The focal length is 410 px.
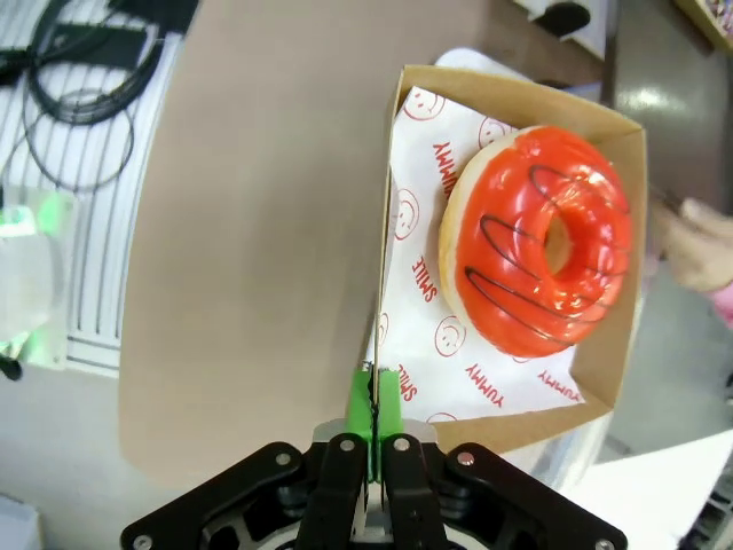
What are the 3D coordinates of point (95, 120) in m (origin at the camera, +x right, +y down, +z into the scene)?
(-0.350, -0.210, 0.424)

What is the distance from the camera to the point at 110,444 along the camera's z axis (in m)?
1.098

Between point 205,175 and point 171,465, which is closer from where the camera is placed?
point 205,175

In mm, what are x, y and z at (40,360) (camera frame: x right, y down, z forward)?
(-457, 106, 445)

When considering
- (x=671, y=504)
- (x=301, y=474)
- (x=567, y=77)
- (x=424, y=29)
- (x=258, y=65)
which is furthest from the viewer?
(x=671, y=504)

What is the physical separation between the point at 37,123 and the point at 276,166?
0.366 meters

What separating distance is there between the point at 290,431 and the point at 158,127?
350 millimetres

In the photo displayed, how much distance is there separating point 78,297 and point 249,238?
295mm

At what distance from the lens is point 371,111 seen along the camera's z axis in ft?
1.321

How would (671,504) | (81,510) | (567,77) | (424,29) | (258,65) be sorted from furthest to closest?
(81,510) → (671,504) → (567,77) → (424,29) → (258,65)

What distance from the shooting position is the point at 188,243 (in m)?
0.374

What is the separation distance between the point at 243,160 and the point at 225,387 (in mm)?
233

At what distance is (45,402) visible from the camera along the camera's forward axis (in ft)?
3.285

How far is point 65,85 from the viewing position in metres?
0.399

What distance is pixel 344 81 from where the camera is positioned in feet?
1.271

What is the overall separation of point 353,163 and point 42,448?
1418mm

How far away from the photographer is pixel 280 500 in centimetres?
9.4

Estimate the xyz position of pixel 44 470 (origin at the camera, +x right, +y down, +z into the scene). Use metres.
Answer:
(-1.133, 0.652, 1.026)

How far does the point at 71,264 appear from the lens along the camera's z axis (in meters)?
0.452

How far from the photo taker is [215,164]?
0.367 meters

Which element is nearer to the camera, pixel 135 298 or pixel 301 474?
pixel 301 474

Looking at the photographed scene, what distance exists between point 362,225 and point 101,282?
358 millimetres

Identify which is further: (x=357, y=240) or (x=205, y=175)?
(x=357, y=240)
